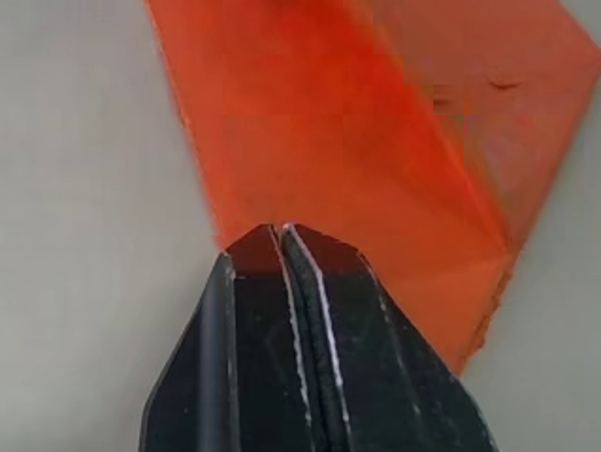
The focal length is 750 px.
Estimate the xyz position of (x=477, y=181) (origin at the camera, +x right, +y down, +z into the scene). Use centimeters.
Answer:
(2.6, -0.7, 11.1)

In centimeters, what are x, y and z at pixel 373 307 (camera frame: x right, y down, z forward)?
(0.7, 0.8, 7.3)

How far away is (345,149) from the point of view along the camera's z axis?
11.2cm

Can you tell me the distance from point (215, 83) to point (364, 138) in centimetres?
2.5

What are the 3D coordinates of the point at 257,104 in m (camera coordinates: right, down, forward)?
(-0.007, -0.019, 0.115)

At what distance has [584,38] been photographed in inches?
5.15

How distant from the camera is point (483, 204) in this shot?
0.110 metres

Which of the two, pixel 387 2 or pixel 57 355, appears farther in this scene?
pixel 387 2

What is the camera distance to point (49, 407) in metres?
0.087

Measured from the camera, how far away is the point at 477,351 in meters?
0.100

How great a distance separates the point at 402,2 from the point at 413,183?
0.120 ft

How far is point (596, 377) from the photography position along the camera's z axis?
10.0 cm

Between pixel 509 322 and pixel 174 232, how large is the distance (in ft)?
0.154

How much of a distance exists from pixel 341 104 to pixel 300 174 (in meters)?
0.014

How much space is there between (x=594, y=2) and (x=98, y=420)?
0.360 ft

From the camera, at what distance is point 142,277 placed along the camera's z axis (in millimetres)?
97

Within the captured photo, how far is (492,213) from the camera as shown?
10.9 centimetres

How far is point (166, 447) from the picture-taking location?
0.061 meters
